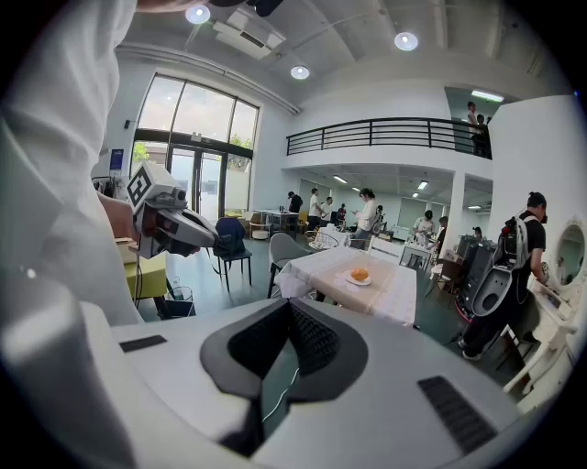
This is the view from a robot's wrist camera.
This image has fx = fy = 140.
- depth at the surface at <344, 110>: 2818 millimeters
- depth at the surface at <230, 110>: 2716 millimeters
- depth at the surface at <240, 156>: 3324 millimeters
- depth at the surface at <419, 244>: 2306 millimeters
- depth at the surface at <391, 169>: 2798 millimeters
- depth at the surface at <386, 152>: 2359 millimeters
